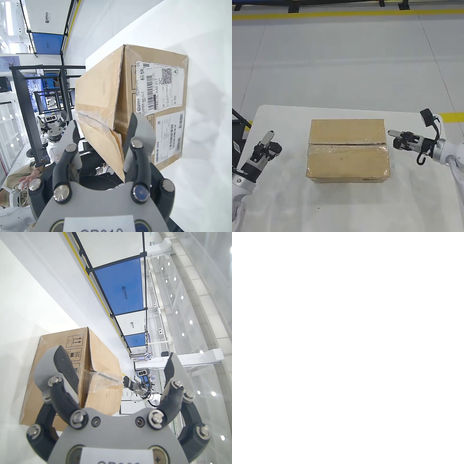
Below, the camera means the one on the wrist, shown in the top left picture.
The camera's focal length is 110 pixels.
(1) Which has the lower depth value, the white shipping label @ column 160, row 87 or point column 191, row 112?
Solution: the white shipping label @ column 160, row 87
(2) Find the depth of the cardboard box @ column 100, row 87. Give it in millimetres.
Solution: 205 mm
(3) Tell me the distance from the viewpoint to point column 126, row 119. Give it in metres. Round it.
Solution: 0.17 m
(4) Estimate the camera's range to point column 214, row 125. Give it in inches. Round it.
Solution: 8 in
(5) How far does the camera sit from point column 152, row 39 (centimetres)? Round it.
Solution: 28 cm
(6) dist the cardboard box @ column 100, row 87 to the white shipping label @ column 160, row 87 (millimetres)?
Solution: 110 mm
